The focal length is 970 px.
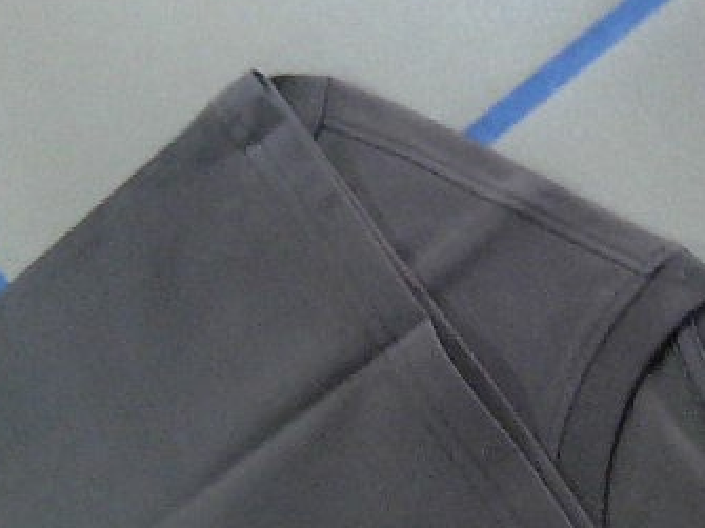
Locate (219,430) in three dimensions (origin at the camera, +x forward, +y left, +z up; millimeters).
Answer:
(343, 46, -58)

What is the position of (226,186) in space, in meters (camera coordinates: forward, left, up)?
(0.358, 0.044, 0.027)

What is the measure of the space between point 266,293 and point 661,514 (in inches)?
6.02

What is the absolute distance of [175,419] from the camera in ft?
1.15

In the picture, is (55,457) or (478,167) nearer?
(478,167)

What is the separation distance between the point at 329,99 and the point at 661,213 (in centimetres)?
12.2

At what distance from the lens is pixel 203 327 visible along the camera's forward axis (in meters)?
0.35

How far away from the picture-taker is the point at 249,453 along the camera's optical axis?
33.7cm

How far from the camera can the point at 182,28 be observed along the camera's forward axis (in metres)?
0.38

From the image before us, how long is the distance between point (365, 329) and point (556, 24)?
0.396 ft

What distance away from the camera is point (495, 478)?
0.31 meters

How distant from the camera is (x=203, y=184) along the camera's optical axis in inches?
14.22

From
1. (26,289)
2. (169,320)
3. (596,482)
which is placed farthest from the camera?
(26,289)

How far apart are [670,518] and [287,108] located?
0.19 m

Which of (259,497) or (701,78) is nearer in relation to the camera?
(701,78)

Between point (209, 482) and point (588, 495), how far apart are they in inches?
5.15

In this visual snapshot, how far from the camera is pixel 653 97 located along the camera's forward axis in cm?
31.0

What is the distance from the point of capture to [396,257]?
33.0 centimetres

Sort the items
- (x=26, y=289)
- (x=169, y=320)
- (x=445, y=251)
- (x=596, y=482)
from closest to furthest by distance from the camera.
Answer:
(x=596, y=482) → (x=445, y=251) → (x=169, y=320) → (x=26, y=289)

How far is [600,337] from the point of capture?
11.90 inches

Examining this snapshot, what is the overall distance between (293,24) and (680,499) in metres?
0.21

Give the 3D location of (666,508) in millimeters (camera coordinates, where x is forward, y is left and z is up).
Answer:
(287, -96, -75)

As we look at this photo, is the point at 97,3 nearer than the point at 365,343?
No
